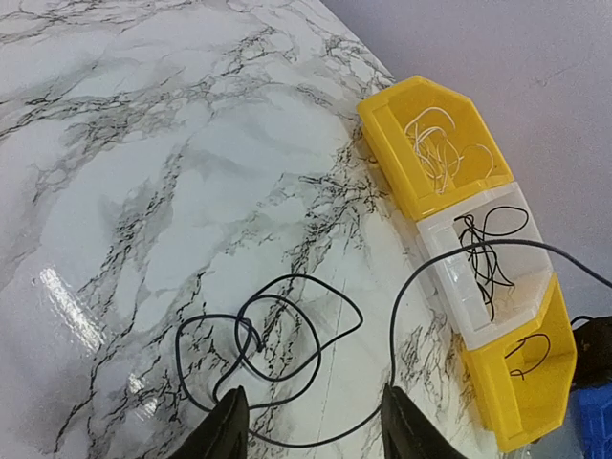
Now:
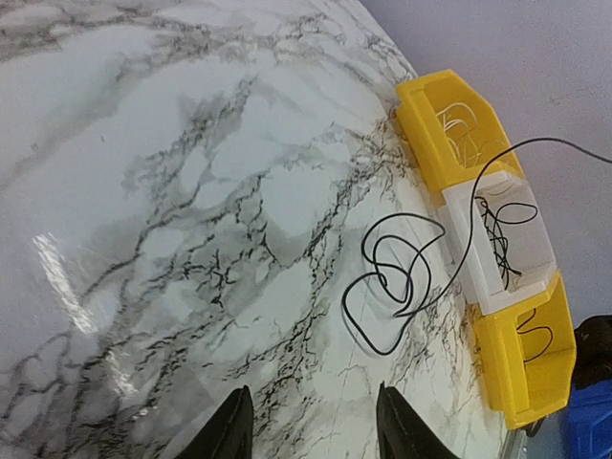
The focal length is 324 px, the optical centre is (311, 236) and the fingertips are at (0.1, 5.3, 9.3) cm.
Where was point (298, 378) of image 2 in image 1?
out of view
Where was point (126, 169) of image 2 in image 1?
[63, 309]
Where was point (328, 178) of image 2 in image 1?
[279, 249]
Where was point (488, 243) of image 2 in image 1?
[470, 273]
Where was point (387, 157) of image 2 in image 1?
[352, 194]
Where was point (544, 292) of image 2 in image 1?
[534, 319]
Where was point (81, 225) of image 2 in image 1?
[38, 375]
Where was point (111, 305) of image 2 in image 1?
[82, 442]
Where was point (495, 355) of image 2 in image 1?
[483, 387]
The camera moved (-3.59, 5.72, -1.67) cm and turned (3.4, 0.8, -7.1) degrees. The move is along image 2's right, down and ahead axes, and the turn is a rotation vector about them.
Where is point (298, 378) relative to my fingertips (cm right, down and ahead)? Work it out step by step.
Same point in image 1: out of view, so can't triangulate
Depth: about 15.1 cm
Right of the camera: about -0.7 cm
Down from the camera: about 7.1 cm
Offset = (right, down, depth) - fingertips = (-0.7, 7.1, 15.1) - (0.1, 5.3, 9.3) = (-0.8, 1.8, 5.8) cm
Is that point where the fingertips would close? no
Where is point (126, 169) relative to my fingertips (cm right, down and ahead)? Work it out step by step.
Same point in image 1: (63, 309)
Lens distortion: too large to triangulate
Depth: about 13.1 cm
Right of the camera: about -8.6 cm
Down from the camera: about -3.1 cm
Offset = (right, down, depth) - fingertips = (-8.6, -3.1, 13.1) - (0.1, 5.3, 9.3) = (-8.7, -8.4, 3.8) cm
Is that point where the fingertips would close? no
